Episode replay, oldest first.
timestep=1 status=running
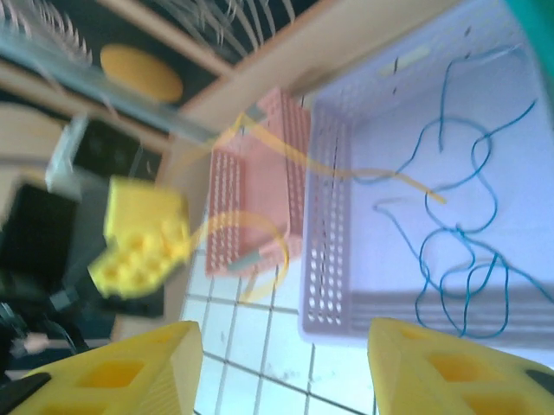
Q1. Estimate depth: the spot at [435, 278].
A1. 36.2 cm

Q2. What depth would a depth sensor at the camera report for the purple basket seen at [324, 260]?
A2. 42.4 cm

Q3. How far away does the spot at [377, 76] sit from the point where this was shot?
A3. 43.8 cm

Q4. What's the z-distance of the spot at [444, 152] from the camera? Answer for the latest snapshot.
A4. 39.7 cm

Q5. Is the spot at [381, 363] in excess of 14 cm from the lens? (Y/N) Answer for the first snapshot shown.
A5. N

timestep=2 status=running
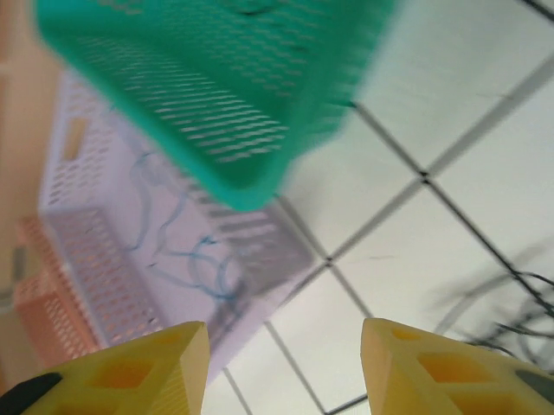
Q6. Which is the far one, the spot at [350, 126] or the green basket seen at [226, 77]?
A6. the green basket seen at [226, 77]

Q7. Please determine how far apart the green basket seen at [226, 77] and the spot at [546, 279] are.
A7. 28.2 cm

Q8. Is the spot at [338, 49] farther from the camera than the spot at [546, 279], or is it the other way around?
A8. the spot at [546, 279]

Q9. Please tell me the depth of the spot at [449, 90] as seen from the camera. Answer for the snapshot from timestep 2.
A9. 20.6 cm

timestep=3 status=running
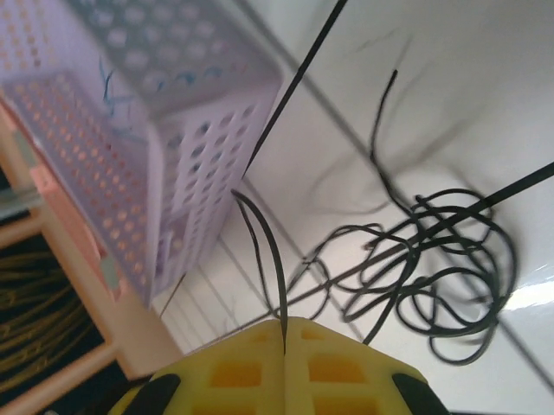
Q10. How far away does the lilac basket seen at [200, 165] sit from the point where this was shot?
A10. 18.1 cm

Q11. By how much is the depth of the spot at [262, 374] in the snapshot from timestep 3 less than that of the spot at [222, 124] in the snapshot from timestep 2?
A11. 18.2 cm

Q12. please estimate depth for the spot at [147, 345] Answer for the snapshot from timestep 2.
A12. 7.5 cm

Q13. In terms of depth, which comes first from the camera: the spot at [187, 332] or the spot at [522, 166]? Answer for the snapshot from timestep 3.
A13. the spot at [522, 166]

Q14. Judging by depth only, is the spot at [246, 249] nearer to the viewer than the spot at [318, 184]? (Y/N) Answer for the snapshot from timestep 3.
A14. N

